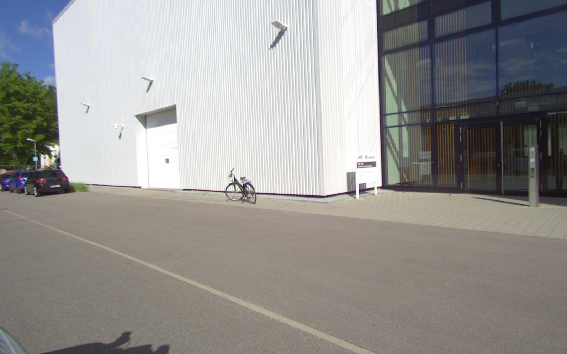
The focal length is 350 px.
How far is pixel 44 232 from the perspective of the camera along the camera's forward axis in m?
9.06

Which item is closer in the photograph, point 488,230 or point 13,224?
point 488,230

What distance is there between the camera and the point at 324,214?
9.25m

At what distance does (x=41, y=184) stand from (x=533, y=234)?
23.0m

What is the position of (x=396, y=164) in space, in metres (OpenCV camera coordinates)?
(4.92, -0.55, 15.27)

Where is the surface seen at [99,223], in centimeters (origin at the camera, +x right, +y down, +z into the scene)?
(-512, 126, 1000)

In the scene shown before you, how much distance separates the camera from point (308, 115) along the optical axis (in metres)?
12.0

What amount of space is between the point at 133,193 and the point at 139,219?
1009cm

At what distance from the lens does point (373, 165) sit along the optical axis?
40.8 ft

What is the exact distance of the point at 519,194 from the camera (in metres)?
11.1

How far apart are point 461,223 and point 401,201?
11.5 ft

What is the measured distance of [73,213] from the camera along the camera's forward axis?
12739mm

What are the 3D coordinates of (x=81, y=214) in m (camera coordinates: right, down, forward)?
(-6.92, 1.25, 12.32)

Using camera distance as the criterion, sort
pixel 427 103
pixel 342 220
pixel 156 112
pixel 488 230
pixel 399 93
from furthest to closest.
pixel 156 112 > pixel 399 93 > pixel 427 103 > pixel 342 220 > pixel 488 230

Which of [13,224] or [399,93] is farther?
[399,93]

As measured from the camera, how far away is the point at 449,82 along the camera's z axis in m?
12.3

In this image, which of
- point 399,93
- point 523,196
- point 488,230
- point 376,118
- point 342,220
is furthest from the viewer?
point 399,93

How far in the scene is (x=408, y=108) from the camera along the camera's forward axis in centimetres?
1344

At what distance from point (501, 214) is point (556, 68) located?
5693 millimetres

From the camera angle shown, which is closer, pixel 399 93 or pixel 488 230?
pixel 488 230

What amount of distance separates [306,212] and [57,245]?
574cm

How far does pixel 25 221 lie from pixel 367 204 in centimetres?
1074

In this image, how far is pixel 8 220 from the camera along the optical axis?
1179cm
